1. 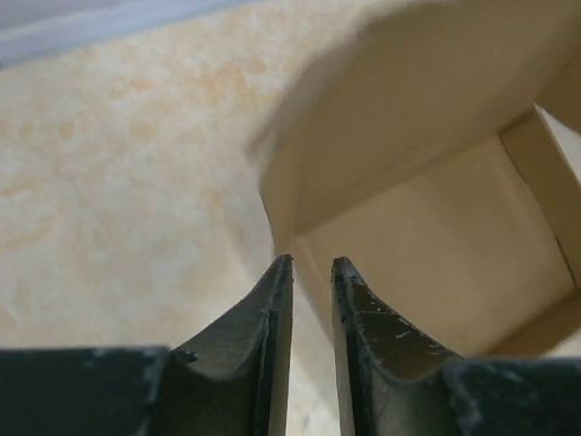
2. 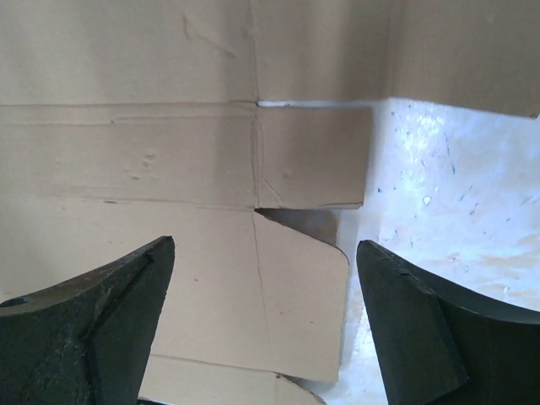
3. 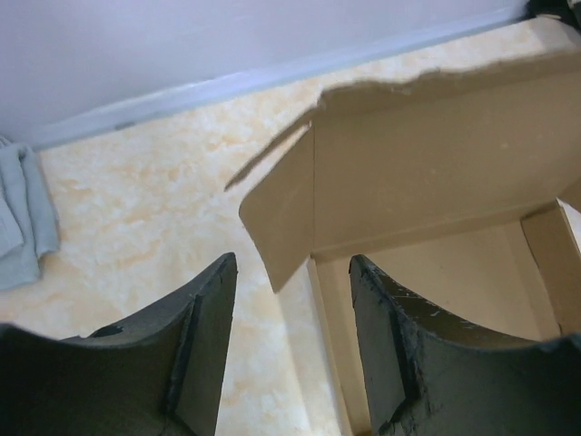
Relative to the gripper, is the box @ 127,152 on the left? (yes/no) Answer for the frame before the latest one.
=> Yes
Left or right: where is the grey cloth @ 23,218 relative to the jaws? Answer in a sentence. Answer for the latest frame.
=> I'm going with left.
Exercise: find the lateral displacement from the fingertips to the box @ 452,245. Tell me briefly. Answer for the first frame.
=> 0.130 meters right or so.
